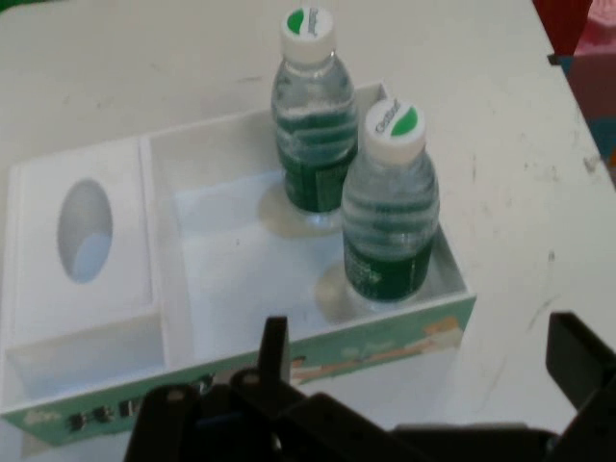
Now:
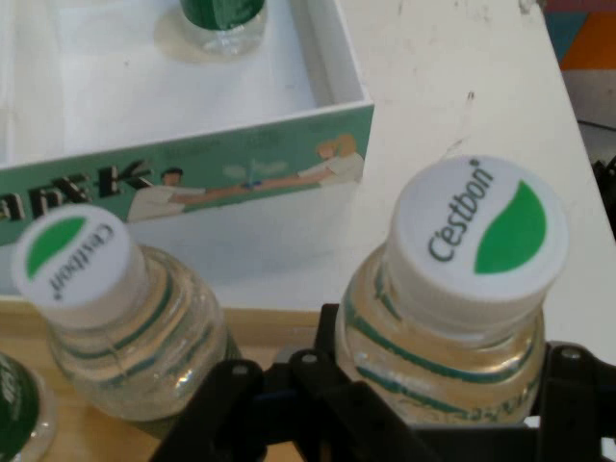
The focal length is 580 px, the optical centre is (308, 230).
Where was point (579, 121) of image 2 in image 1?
out of view
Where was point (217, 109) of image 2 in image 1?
[320, 280]
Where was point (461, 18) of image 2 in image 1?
[532, 180]
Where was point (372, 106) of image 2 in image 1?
[474, 297]
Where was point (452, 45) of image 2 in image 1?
[527, 207]
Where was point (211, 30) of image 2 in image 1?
[313, 212]
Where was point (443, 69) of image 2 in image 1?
[521, 231]
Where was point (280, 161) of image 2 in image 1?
[390, 340]
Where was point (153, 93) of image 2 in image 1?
[263, 268]
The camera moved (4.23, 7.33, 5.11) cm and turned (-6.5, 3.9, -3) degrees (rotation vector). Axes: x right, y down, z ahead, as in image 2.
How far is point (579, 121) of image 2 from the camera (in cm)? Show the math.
Match in image 1: out of view, so can't triangulate
Depth ≈ 109.3 cm
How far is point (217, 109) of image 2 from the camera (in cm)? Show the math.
Match in image 1: (320, 280)
Lens distortion: small
Without the rotation = (320, 280) rotated by (6.5, -3.9, 3) degrees = (280, 214)
Parallax in y = 214 - 109 = 105 px
Pixels from centre = 214 - 230 = -16 px
Depth = (focal length · move down - pixels from centre · move ahead) / parallax = (580 · 7.33 - (-16) · 5.11) / 105 = (4251.4 - (-81.76)) / 105 = 4333.16 / 105 = 41.3 cm
